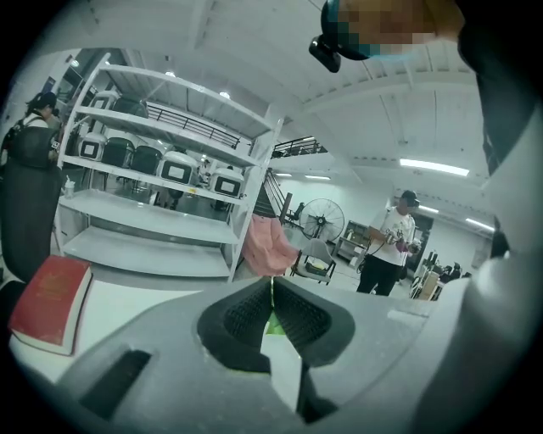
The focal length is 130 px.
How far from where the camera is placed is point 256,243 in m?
1.471

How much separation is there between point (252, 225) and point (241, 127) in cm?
127.2

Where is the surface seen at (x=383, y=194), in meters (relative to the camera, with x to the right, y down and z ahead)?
(3.535, -0.622, 3.311)

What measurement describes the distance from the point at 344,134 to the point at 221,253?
10.727 feet

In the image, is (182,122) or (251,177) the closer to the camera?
(251,177)

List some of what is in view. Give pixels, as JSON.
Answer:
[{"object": "red book", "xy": [51, 301]}]

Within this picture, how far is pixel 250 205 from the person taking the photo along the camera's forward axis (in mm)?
1323

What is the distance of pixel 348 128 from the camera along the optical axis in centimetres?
200.7

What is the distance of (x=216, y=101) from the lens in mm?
903

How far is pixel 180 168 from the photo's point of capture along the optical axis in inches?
34.32

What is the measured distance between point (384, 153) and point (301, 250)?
285.6 centimetres

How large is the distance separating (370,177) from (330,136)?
2352mm

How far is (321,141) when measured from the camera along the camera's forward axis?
94.03 inches

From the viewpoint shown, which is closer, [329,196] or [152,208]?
[152,208]

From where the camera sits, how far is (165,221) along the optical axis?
1.071 m

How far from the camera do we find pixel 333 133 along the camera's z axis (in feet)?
7.775

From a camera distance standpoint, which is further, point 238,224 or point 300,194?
point 300,194

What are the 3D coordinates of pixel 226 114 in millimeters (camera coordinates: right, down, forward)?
(-501, -1086, 1149)
